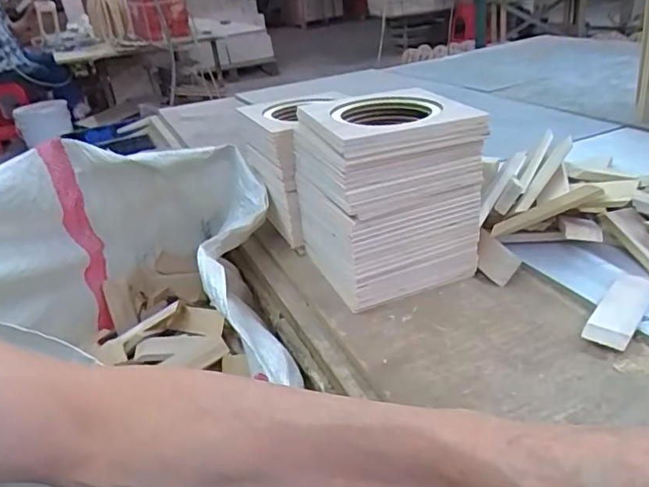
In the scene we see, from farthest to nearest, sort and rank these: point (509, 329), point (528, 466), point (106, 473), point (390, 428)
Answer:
point (509, 329)
point (106, 473)
point (390, 428)
point (528, 466)

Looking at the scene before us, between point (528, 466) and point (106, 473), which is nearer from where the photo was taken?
point (528, 466)

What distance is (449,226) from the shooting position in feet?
1.45

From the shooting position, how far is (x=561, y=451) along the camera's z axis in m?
0.20

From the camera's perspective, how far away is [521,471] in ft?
0.68

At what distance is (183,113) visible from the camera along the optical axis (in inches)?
51.42

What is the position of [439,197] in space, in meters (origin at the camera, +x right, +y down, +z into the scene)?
(0.094, -0.038, 0.423)

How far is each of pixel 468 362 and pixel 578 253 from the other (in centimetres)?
18.2

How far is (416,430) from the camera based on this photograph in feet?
0.77

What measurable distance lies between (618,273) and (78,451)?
0.41m

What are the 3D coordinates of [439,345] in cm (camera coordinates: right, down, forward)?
(8.8, 7.9, 40.0)

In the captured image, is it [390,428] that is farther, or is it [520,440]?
[390,428]

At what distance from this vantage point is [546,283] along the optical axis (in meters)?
0.45

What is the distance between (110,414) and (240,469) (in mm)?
74

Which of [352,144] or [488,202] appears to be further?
[488,202]

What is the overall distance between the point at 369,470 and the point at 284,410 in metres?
0.05

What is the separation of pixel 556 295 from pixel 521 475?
0.26 metres

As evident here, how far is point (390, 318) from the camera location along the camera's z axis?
0.43 meters

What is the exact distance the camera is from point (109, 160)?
559 mm

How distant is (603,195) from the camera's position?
0.43 meters

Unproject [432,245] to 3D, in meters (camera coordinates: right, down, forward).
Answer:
(0.092, 0.002, 0.444)

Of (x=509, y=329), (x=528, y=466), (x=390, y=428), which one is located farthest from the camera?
(x=509, y=329)

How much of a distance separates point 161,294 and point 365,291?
15.44 inches
